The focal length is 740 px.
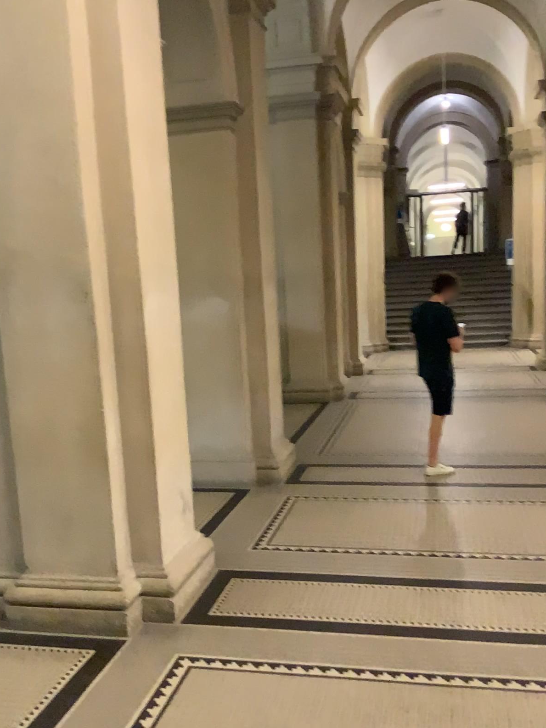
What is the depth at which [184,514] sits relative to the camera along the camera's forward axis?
4.26m

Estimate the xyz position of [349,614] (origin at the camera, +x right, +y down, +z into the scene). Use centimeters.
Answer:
(41, 134, 389)

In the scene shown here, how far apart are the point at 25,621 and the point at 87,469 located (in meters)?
0.90

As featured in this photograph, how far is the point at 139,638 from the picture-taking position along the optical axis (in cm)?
374

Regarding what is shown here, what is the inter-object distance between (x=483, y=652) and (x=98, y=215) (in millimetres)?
2817

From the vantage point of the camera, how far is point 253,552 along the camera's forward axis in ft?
15.8

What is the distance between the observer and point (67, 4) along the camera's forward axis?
11.7 feet

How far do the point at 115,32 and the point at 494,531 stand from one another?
3.75 meters

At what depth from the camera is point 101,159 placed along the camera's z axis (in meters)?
3.70

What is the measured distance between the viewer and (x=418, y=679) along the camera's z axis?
322 cm

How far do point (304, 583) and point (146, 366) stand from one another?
1.61m

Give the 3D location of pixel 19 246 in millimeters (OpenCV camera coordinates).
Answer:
(-1265, -587, 3709)

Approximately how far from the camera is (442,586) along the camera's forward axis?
412cm

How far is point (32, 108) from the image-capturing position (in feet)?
11.9

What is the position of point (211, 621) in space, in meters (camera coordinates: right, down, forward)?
(-0.33, 1.38, 3.90)

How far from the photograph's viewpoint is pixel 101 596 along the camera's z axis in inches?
151

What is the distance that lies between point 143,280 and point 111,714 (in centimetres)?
205
